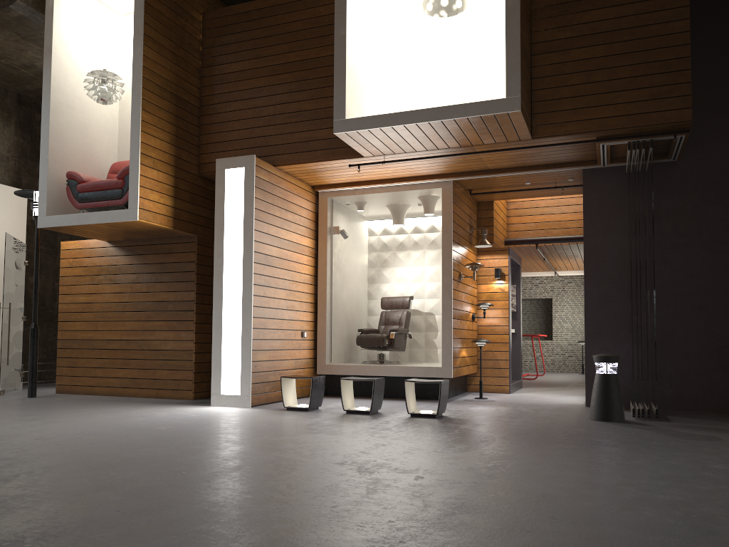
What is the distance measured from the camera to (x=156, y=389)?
8.71 m

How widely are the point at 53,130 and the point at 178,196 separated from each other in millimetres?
1814

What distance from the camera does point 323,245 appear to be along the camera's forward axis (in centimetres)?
927

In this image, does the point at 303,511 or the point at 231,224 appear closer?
the point at 303,511

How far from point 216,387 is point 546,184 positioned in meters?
5.34

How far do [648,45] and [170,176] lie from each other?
5.76 m

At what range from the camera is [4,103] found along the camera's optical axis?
10736 mm

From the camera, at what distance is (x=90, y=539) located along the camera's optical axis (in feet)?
8.37

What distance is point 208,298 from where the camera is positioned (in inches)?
346

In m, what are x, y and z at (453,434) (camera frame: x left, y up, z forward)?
(-0.78, -1.13, 5.54)

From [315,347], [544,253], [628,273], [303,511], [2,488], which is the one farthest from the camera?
[544,253]

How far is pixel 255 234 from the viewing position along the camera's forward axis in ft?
25.3

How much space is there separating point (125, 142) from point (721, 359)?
8431 mm

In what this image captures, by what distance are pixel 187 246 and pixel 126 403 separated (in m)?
2.22

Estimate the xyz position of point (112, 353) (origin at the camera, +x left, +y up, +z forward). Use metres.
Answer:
(3.59, -0.69, 8.99)

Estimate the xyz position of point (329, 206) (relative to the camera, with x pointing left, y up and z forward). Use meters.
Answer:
(0.51, 1.46, 9.37)

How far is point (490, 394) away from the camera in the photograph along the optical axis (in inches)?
380

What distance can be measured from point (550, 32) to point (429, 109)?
1.80m

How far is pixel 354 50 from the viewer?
7105 mm

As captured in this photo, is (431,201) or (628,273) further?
(431,201)

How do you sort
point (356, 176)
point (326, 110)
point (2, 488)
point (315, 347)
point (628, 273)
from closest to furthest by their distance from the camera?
point (2, 488)
point (628, 273)
point (326, 110)
point (356, 176)
point (315, 347)

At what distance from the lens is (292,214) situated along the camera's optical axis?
8.63 m

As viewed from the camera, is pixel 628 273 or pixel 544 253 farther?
pixel 544 253
